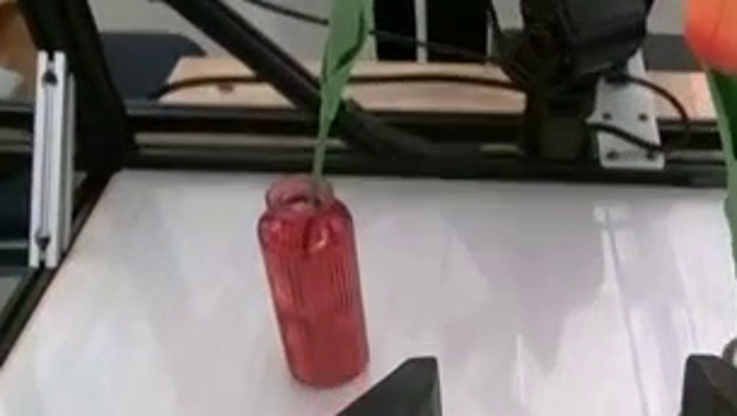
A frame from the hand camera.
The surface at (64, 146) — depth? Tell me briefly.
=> Close to 0.610 m.
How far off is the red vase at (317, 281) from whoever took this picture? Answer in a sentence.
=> That's 0.434 m.
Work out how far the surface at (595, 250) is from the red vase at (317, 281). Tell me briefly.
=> approx 0.231 m
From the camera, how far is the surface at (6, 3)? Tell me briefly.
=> About 1.199 m from the camera.
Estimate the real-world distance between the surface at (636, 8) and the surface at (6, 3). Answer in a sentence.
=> I get 0.955 m.
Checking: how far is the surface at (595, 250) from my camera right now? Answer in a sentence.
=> I'd say 0.558 m.
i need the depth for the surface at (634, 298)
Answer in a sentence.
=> It's about 0.519 m away.
